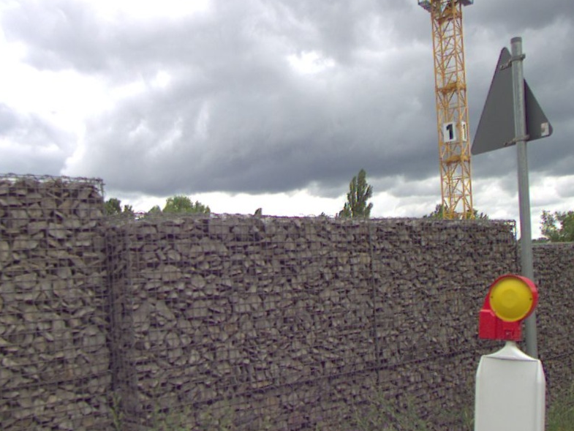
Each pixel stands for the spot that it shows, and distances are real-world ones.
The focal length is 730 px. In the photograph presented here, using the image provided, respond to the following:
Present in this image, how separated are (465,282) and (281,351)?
6.85 feet

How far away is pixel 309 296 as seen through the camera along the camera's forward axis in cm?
466

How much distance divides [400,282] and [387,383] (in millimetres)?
725

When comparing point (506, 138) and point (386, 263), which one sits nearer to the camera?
point (386, 263)

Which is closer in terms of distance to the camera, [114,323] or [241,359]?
[114,323]

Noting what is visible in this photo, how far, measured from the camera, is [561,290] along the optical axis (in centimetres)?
703

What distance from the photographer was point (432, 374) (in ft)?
17.9

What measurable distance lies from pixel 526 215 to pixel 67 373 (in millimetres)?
3635

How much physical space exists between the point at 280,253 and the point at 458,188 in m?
51.2

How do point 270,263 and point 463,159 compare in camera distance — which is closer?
point 270,263

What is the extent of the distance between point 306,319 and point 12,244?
1.95 metres

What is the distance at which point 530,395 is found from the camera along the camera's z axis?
5710 mm

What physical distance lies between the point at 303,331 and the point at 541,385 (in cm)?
300

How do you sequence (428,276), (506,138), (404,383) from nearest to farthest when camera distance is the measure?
(404,383), (428,276), (506,138)

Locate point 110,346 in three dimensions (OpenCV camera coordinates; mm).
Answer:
(-946, 673, 3770)

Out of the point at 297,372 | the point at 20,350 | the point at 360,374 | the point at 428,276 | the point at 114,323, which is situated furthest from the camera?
the point at 428,276

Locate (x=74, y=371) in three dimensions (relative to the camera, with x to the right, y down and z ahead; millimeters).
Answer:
(-1100, 775, 3638)

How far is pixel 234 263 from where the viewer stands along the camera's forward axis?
13.9 ft

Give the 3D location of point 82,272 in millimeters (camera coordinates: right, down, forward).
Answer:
(-1077, 286, 3732)

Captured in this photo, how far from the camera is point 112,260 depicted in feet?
12.7

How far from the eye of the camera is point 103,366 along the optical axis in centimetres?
377

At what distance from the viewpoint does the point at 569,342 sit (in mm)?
7075

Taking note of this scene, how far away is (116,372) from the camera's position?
3.81m
